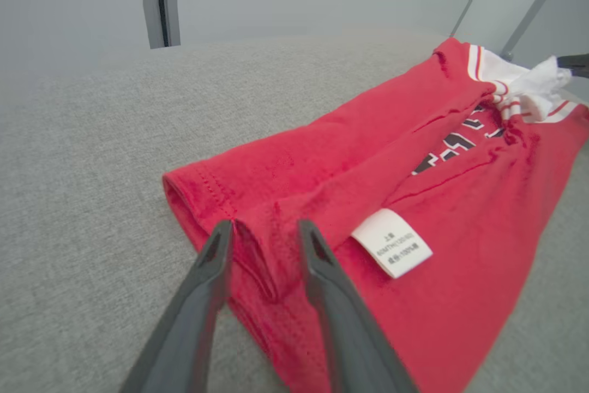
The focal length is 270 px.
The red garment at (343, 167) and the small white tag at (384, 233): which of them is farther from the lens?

The red garment, it's more distant.

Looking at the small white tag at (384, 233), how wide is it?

Roughly 30 millimetres.

